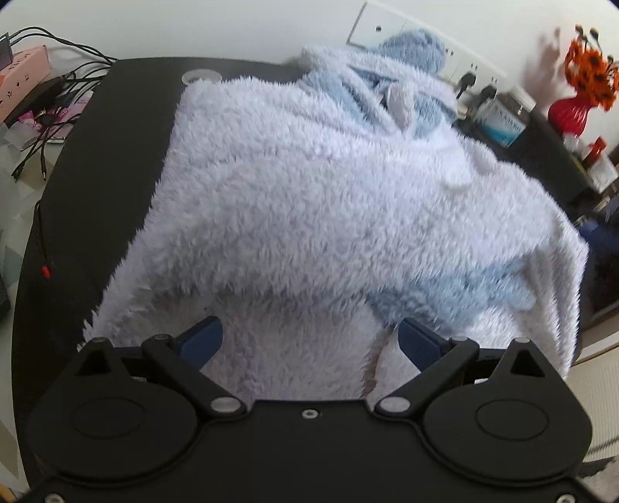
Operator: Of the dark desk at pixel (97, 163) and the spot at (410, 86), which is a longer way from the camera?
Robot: The spot at (410, 86)
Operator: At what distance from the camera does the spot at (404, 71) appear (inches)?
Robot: About 15.1 inches
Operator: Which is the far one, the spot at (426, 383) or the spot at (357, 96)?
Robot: The spot at (357, 96)
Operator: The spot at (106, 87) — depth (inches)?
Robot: About 10.7 inches
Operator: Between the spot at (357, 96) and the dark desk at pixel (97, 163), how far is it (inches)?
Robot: About 11.8 inches
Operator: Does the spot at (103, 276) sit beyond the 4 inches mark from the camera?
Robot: Yes
